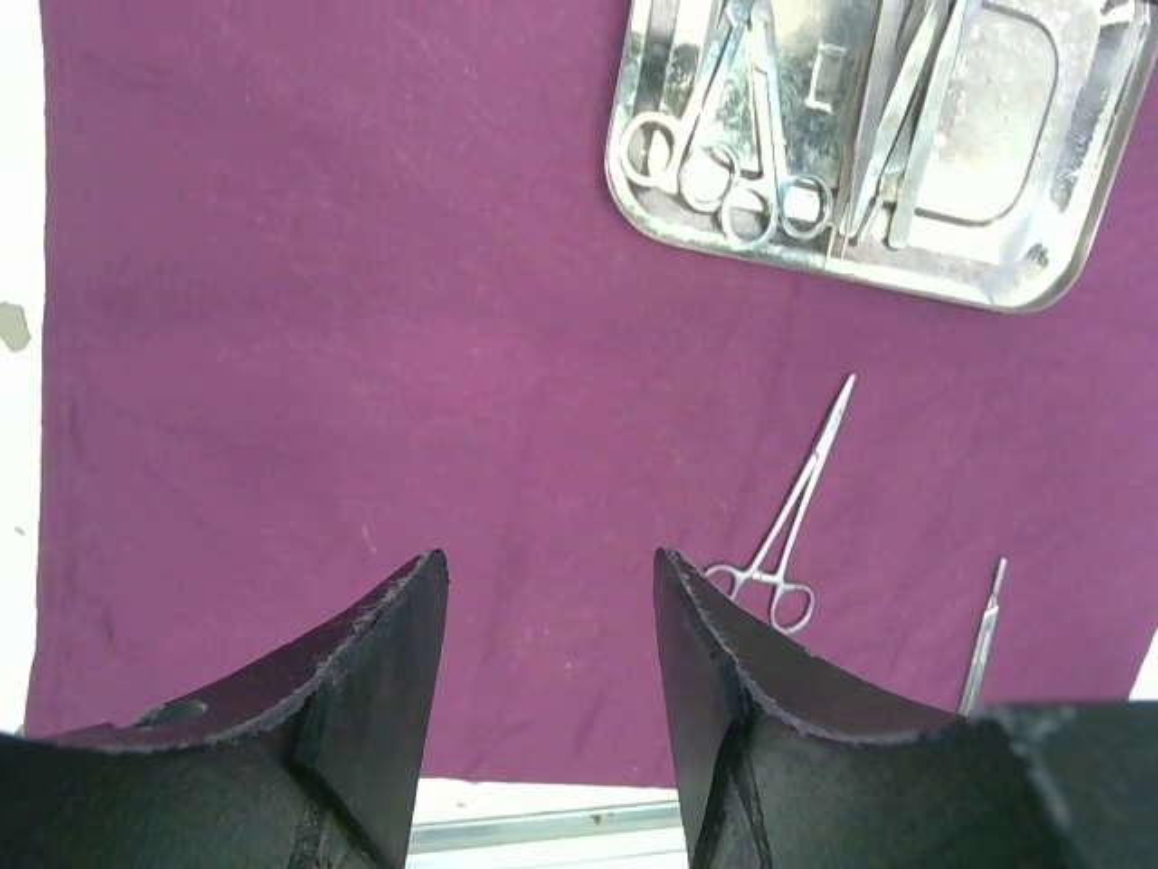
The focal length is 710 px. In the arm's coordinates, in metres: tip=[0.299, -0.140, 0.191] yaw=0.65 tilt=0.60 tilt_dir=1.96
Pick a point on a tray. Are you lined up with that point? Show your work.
Tray: at (992, 127)
Going straight down, the gripper lands at: (498, 393)
Offset right in the image ≈ 0.231 m
Offset up in the image ≈ 0.119 m
Image right, in the arm's axes = (cos(yaw), sin(yaw)) = (cos(0.65), sin(0.65)) = (0.796, 0.605)
Image up, in the arm's axes = (-sin(yaw), cos(yaw)) = (-0.605, 0.796)
Move = offset right * image right + offset up * image up = 0.231 * (0.796, 0.605) + 0.119 * (-0.605, 0.796) = (0.112, 0.234) m
Goal = tip + move = (0.299, -0.140) + (0.112, 0.234) = (0.411, 0.094) m
Length of the move = sqrt(0.112^2 + 0.234^2) = 0.259 m
Lined up (within 0.02 m)? 0.259 >= 0.02, so no
